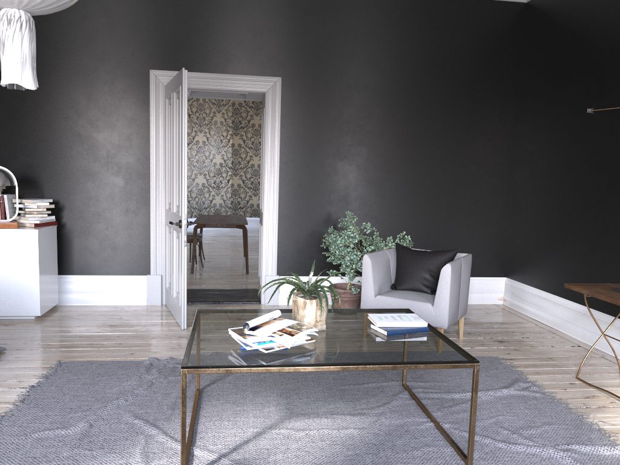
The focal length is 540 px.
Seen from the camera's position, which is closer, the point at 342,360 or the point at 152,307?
the point at 342,360

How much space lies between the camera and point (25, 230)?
5073mm

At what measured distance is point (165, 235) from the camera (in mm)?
5869

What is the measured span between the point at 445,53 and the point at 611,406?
13.6 ft

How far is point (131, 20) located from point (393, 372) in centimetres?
440

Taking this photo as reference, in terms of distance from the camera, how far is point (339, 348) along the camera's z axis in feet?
9.16

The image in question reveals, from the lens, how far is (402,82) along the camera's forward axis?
607 centimetres

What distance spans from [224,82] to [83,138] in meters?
1.60

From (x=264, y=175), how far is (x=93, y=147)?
1833 millimetres

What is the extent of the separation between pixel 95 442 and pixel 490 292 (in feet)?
16.3

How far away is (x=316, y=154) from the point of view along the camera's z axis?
237 inches

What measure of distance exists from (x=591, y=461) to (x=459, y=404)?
842mm

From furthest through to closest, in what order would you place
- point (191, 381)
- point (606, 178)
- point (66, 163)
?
1. point (66, 163)
2. point (606, 178)
3. point (191, 381)

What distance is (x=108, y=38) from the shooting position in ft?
18.3

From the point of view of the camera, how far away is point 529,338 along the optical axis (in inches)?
200

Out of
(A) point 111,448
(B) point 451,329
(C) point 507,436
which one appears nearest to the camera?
(A) point 111,448

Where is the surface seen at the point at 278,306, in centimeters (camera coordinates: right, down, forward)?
(-36, 71, 608)

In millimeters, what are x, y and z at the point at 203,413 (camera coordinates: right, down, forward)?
(-648, 1031, 3257)

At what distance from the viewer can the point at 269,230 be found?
238 inches

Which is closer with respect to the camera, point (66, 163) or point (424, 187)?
point (66, 163)

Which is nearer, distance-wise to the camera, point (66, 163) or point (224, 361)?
point (224, 361)

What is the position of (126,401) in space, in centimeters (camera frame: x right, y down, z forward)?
(-115, 99, 337)

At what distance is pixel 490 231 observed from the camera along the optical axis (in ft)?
21.1
